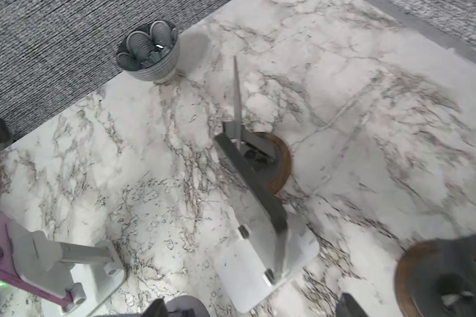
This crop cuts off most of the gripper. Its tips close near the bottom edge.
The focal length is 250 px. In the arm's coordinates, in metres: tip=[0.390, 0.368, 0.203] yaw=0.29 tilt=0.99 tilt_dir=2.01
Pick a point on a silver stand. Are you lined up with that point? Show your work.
Silver stand: pixel (42, 262)
Where the gripper would land, going straight down: (280, 315)
Gap right in the image ≈ -0.213 m
Gap up in the image ≈ 0.042 m
Image right, in the arm's axes = (cos(yaw), sin(yaw)) = (cos(0.29), sin(0.29)) = (0.958, 0.286)
Image up, in the arm's axes = (-sin(yaw), cos(yaw)) = (-0.286, 0.958)
Move = gap right × image right + gap up × image up = -0.213 × (0.958, 0.286) + 0.042 × (-0.286, 0.958) = (-0.216, -0.021) m
Goal = tip + move = (0.390, 0.368) + (-0.216, -0.021) = (0.174, 0.347) m
Length of the move = √((-0.216)² + (-0.021)²) = 0.217 m
Lined up (within 0.02 m)? 0.217 ≥ 0.02, so no
